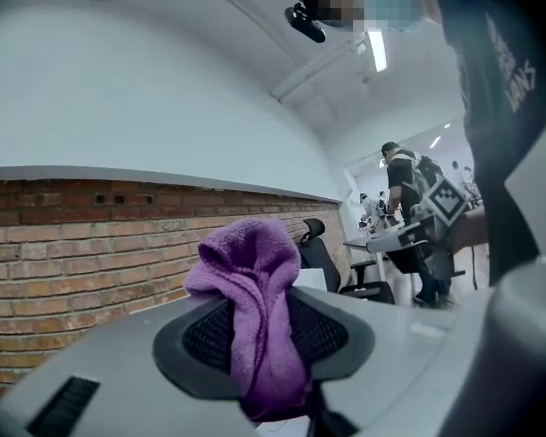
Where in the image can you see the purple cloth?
(247, 258)

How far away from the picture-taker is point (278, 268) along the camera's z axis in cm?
10.6

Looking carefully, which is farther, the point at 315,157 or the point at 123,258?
the point at 315,157

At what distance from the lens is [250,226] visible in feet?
0.347

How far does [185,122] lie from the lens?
0.562m

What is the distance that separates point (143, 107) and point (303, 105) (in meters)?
2.637

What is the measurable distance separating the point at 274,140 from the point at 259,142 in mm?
275

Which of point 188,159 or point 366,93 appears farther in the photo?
point 366,93

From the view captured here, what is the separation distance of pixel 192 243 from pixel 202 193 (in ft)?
0.862

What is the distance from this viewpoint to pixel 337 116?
110.52 inches

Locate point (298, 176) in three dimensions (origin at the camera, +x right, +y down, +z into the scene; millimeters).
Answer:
(248, -395, 1392)

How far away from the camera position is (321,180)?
78.62 inches

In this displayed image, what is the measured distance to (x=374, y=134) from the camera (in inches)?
99.82

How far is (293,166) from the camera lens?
1365 mm

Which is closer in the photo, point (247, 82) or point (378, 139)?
point (247, 82)

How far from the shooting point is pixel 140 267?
1.384ft

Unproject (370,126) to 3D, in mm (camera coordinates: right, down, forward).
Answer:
(2038, -1843, 2538)

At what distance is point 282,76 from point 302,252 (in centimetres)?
214.3
